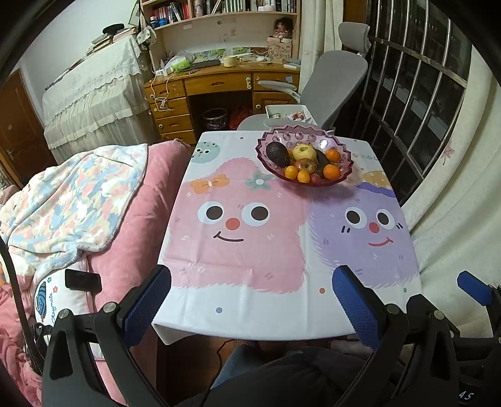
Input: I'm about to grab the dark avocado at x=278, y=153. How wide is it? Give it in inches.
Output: Approximately 3.1 in.
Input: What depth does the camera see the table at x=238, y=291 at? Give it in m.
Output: The depth is 0.367 m.
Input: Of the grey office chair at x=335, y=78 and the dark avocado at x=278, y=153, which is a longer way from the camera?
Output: The grey office chair is more distant.
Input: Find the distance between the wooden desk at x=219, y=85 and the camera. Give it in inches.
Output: It's roughly 44.7 in from the lens.
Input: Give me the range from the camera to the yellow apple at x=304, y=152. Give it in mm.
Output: It's about 507 mm away.
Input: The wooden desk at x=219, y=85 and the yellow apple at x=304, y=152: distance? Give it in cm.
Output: Estimated: 103.0 cm.
